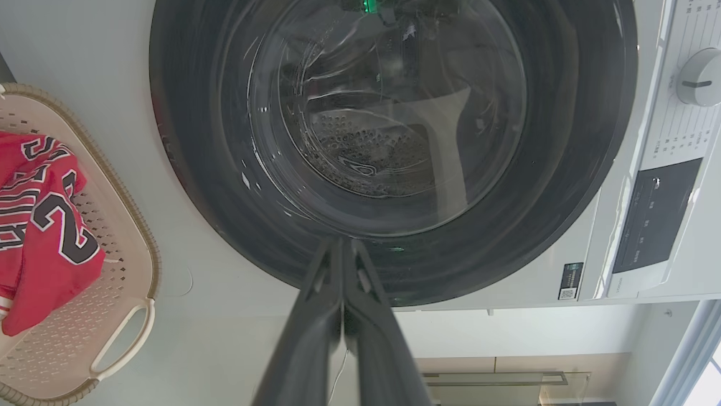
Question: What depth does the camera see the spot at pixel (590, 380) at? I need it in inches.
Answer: 118.2 in

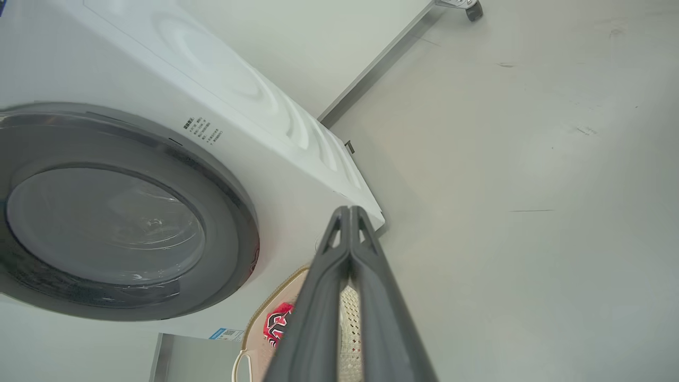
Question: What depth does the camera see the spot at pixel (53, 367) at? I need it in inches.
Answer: 26.9 in

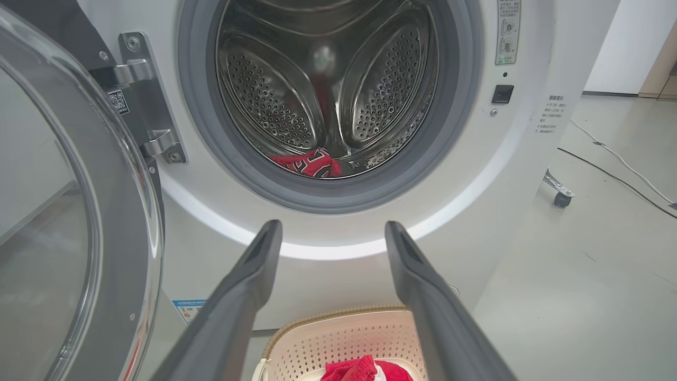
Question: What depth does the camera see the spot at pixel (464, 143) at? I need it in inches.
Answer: 12.9 in

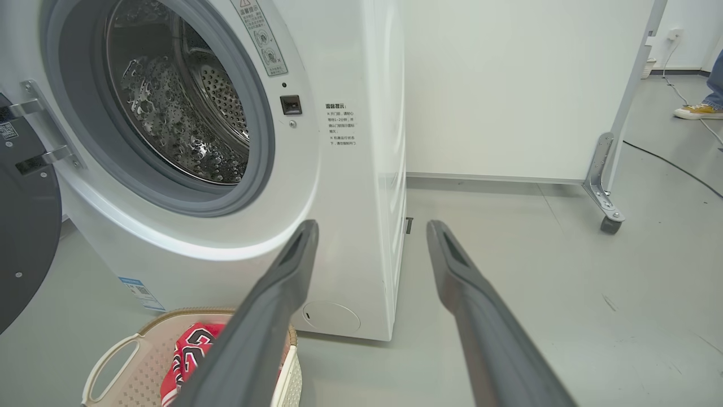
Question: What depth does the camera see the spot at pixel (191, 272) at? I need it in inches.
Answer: 19.1 in

